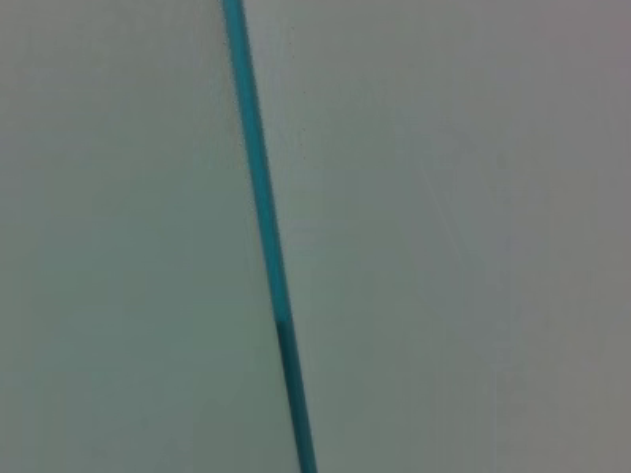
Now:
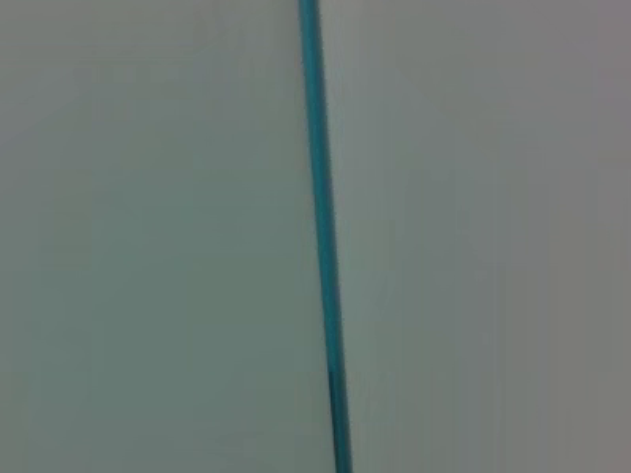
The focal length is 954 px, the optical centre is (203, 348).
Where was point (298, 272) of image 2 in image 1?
[303, 346]
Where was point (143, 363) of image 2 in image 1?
[158, 445]
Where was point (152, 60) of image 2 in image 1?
[148, 156]
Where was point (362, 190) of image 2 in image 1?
[359, 264]
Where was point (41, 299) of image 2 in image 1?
[56, 391]
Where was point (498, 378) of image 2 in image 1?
[507, 435]
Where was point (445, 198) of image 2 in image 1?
[440, 265]
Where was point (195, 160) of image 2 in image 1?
[195, 247]
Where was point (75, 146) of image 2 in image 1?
[79, 242]
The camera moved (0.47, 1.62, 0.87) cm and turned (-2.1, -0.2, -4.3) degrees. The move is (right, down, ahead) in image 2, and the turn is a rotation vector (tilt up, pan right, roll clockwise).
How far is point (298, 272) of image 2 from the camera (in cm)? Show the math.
Same point in image 1: (303, 346)
Lens distortion: small
Corrected for the turn = (303, 346) rotated by (2.1, 0.2, 4.3) degrees = (308, 319)
Parallax in y = 319 - 272 = 47 px
Pixels from centre = 319 - 348 = -29 px
Depth = (focal length × move down - pixels from centre × move ahead) / parallax = (954 × 1.62 - (-29) × 0.87) / 47 = (1545.48 - (-25.23)) / 47 = 1570.71 / 47 = 33.4 cm
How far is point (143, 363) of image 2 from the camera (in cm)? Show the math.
Same point in image 1: (158, 445)
Lens distortion: small
Corrected for the turn = (158, 445) rotated by (2.1, 0.2, 4.3) degrees = (156, 406)
Parallax in y = 406 - 363 = 43 px
Pixels from centre = 406 - 348 = 58 px
Depth = (focal length × move down - pixels from centre × move ahead) / parallax = (954 × 1.62 - 58 × 0.87) / 43 = (1545.48 - 50.46) / 43 = 1495.02 / 43 = 34.8 cm
